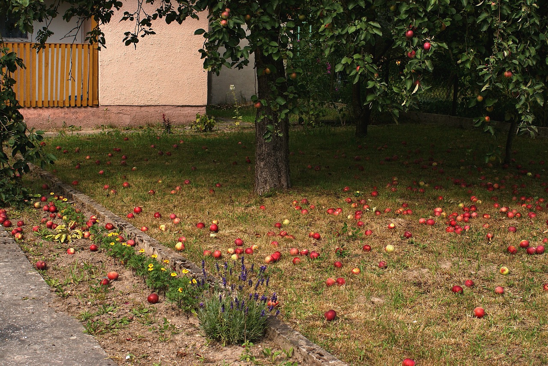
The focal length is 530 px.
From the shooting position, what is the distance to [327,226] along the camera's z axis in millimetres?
5699

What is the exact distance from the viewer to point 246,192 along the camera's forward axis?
7066 millimetres

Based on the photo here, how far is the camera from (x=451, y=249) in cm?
500

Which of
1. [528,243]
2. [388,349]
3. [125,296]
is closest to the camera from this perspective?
[388,349]

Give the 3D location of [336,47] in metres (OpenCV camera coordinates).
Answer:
(0.57, -1.25, 4.86)

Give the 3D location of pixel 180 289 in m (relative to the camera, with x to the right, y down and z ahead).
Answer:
(-0.67, 0.76, 3.76)

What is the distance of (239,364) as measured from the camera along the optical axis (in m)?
3.13

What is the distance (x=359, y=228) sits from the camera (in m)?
5.60

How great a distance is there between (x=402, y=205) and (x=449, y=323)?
290 centimetres

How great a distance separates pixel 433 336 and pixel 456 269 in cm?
124

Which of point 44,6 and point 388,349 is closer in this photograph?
point 388,349

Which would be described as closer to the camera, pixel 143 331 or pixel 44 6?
pixel 143 331

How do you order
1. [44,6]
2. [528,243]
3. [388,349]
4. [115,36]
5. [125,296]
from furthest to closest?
1. [115,36]
2. [44,6]
3. [528,243]
4. [125,296]
5. [388,349]

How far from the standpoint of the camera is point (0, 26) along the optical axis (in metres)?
13.6

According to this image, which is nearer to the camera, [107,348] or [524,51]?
[107,348]

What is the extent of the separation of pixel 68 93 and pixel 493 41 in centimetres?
1053

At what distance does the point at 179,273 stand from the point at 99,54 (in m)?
9.53

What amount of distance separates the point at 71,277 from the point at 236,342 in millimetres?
1804

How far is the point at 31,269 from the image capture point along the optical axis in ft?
14.9

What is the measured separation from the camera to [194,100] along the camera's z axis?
1323 centimetres

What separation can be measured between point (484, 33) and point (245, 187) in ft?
11.9

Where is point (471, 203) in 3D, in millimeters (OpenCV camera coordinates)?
(2425, 255, 6527)

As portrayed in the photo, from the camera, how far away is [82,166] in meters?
8.57
